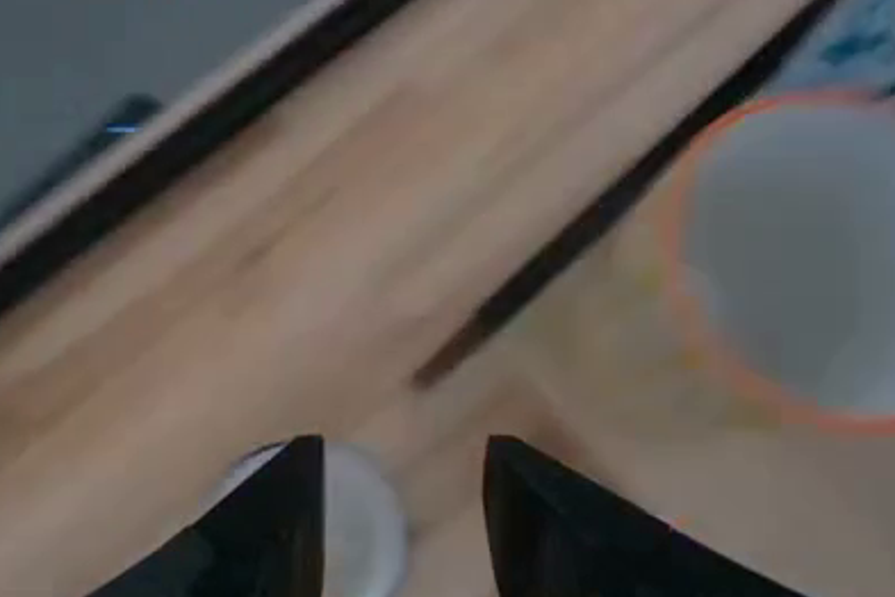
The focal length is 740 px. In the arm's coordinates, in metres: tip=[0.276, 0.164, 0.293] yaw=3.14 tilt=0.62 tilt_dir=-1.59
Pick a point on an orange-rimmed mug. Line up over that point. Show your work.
Orange-rimmed mug: at (848, 251)
Where the gripper would land: (371, 525)
Gap right in the image ~ 0.112 m
Gap up in the image ~ 0.059 m
Image right, in the arm's axes = (cos(yaw), sin(yaw)) = (cos(3.14), sin(3.14)) = (-1.000, 0.002)
Image up, in the arm's axes = (-sin(yaw), cos(yaw)) = (-0.002, -1.000)
Move = gap right * image right + gap up * image up = 0.112 * (-1.000, 0.002) + 0.059 * (-0.002, -1.000) = (-0.112, -0.059) m
Goal = tip + move = (0.276, 0.164) + (-0.112, -0.059) = (0.164, 0.105) m
Length of the move = sqrt((-0.112)**2 + (-0.059)**2) = 0.127 m
Already lined up (within 0.02 m)? 0.127 >= 0.02, so no
